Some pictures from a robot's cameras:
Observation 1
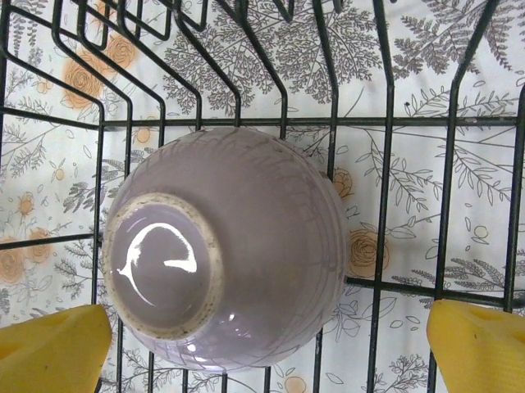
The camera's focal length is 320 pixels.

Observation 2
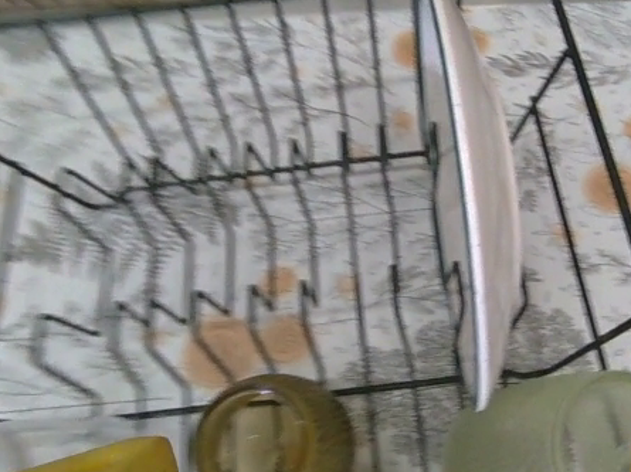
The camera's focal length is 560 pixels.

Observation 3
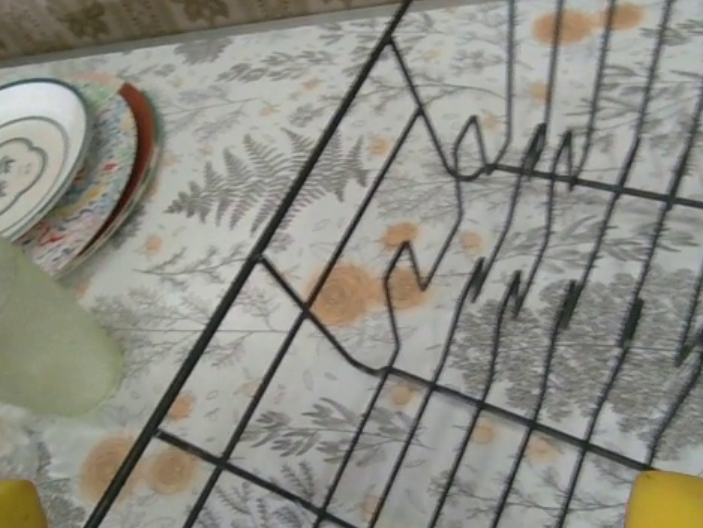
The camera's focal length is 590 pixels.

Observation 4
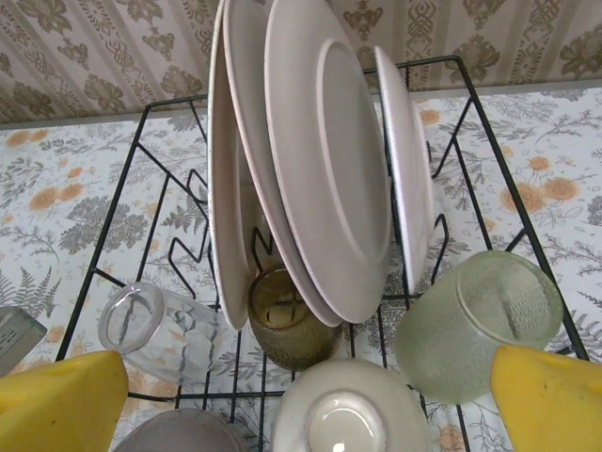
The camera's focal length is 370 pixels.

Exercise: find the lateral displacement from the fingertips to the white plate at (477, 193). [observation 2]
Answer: Right: 0.024 meters
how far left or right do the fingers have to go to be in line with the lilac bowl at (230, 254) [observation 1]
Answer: Left: 0.011 meters
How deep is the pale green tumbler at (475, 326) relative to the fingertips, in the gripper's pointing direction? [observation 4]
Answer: Approx. 0.085 meters
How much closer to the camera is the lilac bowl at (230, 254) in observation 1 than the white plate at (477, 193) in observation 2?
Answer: 0.078 meters
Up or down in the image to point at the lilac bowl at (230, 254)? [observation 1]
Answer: Up
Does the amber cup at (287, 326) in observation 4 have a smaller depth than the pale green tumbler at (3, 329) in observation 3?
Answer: Yes
